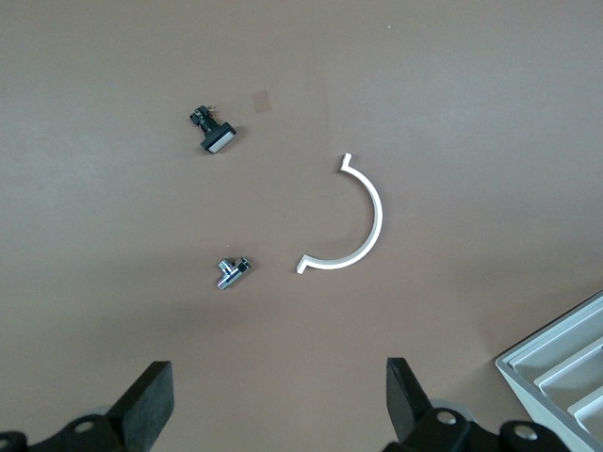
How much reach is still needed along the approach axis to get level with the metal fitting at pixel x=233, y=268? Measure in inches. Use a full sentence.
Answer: The forward distance from the fingertips along the tool axis to the metal fitting at pixel x=233, y=268 is 15.4 inches.
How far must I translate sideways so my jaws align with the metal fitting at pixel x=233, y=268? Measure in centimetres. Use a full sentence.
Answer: The horizontal offset in the image from the tool tip to the metal fitting at pixel x=233, y=268 is 9.9 centimetres to the left.
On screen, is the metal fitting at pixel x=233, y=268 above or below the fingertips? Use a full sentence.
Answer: The metal fitting at pixel x=233, y=268 appears above the fingertips in the image.
